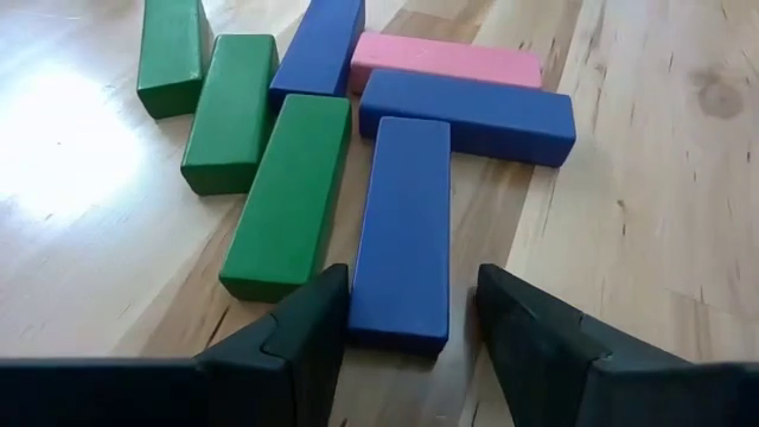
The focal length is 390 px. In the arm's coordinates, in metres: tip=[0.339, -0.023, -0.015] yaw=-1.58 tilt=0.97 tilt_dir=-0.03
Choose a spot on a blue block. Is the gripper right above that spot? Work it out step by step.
Blue block: pixel (403, 225)
Spot straight below the gripper: (417, 283)
Error right in the image ≈ -0.004 m
Error up in the image ≈ 0.011 m
Image right, in the arm's axes = (cos(yaw), sin(yaw)) = (cos(-1.58), sin(-1.58)) = (-0.009, -1.000)
Image up, in the arm's axes = (-sin(yaw), cos(yaw)) = (1.000, -0.009)
Move = error right × image right + error up × image up = -0.004 × (-0.009, -1.000) + 0.011 × (1.000, -0.009) = (0.011, 0.004) m
Target = tip + move = (0.339, -0.023) + (0.011, 0.004) = (0.350, -0.019) m
Length of the move = √(0.011² + 0.004²) = 0.012 m
Lined up (within 0.02 m)? 0.012 < 0.02, so yes
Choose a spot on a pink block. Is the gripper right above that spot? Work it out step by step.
Pink block: pixel (445, 58)
Spot straight below the gripper: (417, 283)
Error right in the image ≈ 0.015 m
Error up in the image ≈ 0.090 m
Image right, in the arm's axes = (cos(yaw), sin(yaw)) = (cos(-1.58), sin(-1.58)) = (-0.009, -1.000)
Image up, in the arm's axes = (-sin(yaw), cos(yaw)) = (1.000, -0.009)
Move = error right × image right + error up × image up = 0.015 × (-0.009, -1.000) + 0.090 × (1.000, -0.009) = (0.090, -0.016) m
Target = tip + move = (0.339, -0.023) + (0.090, -0.016) = (0.429, -0.039) m
Length of the move = √(0.090² + (-0.016)²) = 0.091 m
Lined up (within 0.02 m)? 0.091 ≥ 0.02, so no
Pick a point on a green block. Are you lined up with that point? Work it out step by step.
Green block: pixel (288, 195)
Spot straight below the gripper: (417, 283)
Error right in the image ≈ -0.037 m
Error up in the image ≈ 0.022 m
Image right, in the arm's axes = (cos(yaw), sin(yaw)) = (cos(-1.58), sin(-1.58)) = (-0.009, -1.000)
Image up, in the arm's axes = (-sin(yaw), cos(yaw)) = (1.000, -0.009)
Move = error right × image right + error up × image up = -0.037 × (-0.009, -1.000) + 0.022 × (1.000, -0.009) = (0.022, 0.037) m
Target = tip + move = (0.339, -0.023) + (0.022, 0.037) = (0.361, 0.014) m
Length of the move = √(0.022² + 0.037²) = 0.043 m
Lined up (within 0.02 m)? 0.043 ≥ 0.02, so no
